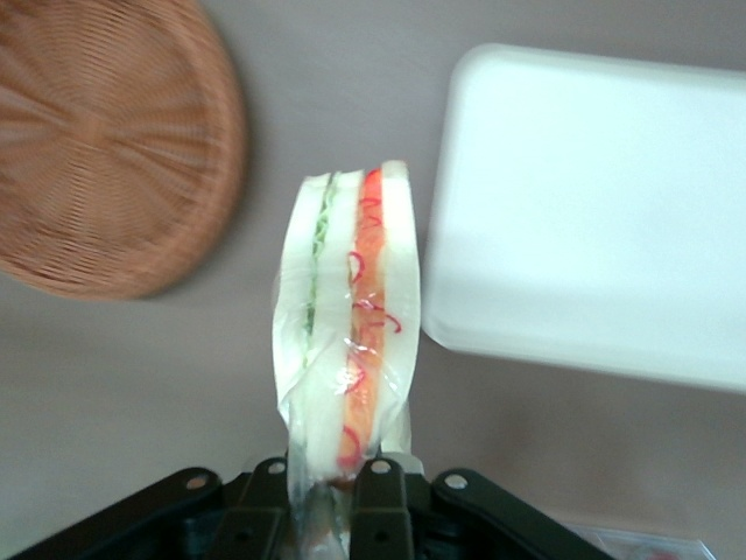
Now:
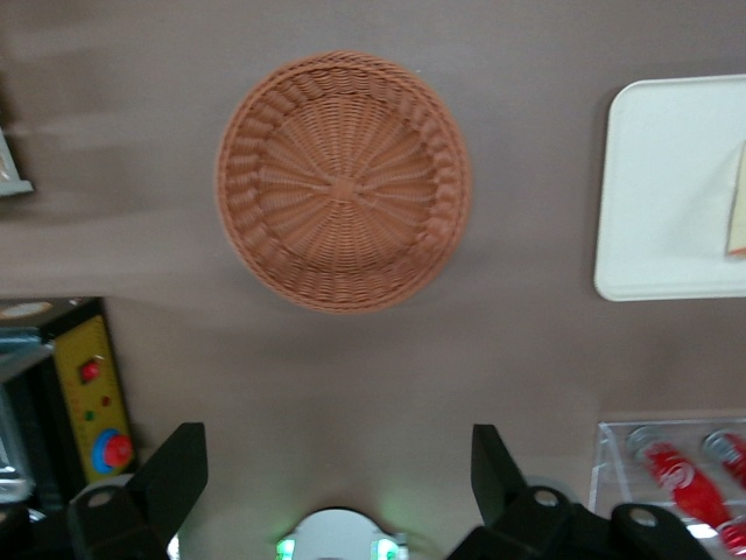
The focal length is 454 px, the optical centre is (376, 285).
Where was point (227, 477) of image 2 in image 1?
out of view
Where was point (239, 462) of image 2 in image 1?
out of view
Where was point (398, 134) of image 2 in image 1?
[172, 71]
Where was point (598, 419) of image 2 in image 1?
hidden
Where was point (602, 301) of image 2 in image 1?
[435, 347]
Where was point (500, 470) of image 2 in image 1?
on the gripper
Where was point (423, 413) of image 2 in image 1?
[192, 450]
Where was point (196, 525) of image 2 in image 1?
out of view
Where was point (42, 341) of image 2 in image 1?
out of view
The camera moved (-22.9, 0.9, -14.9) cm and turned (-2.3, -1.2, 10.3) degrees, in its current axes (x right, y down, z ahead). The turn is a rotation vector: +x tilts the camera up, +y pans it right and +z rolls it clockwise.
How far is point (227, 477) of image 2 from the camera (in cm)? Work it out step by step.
Same point in image 1: out of view, so can't triangulate
Estimated depth ≈ 70.7 cm
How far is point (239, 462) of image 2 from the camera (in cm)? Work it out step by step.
Same point in image 1: out of view, so can't triangulate
Estimated depth ≈ 69.8 cm
